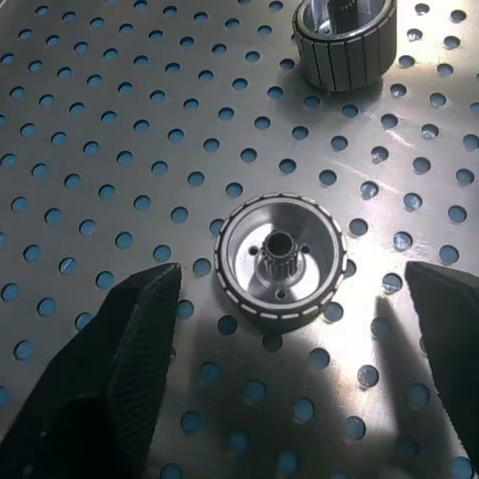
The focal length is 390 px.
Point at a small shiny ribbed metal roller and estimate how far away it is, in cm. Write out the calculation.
Position in the image: (344, 37)
Edge pixels: (297, 45), (395, 45)
Span in pixels = 395 - 297 = 98 px
True span ~ 3.4 cm
Depth = focal length * true span / span in pixels = 390 * 3.4 / 98 = 13.5 cm
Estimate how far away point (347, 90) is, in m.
0.143
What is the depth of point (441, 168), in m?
0.135
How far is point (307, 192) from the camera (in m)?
0.136
